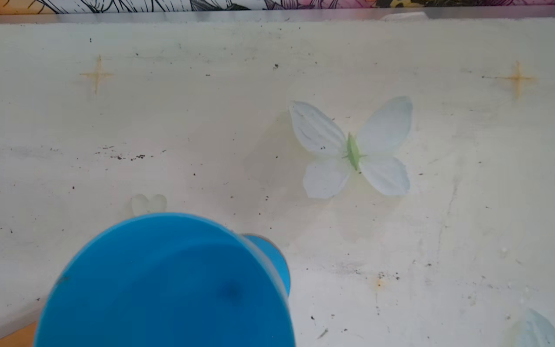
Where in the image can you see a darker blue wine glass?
[165,328]

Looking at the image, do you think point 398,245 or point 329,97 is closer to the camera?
point 398,245

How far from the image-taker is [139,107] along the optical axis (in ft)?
0.922

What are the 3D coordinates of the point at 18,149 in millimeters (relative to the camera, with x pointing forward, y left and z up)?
(280, 253, 22)

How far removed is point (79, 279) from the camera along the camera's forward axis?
9.4 centimetres

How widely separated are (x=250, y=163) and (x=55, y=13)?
270mm

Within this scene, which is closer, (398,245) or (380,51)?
(398,245)

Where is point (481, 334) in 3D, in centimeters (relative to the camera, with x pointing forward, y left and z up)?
(22.8, -16.0, -11.8)

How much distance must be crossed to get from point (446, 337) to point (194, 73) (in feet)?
0.994

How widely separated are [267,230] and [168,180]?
3.98 inches

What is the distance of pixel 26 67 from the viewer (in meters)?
0.297

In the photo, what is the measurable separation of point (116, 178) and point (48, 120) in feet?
0.303

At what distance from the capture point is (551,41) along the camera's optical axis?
270mm

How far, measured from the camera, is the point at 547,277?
0.768 ft

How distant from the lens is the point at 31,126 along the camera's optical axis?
284 millimetres

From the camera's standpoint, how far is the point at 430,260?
24.1 cm

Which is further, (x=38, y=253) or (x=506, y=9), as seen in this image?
(x=506, y=9)

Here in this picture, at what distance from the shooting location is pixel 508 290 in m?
0.234
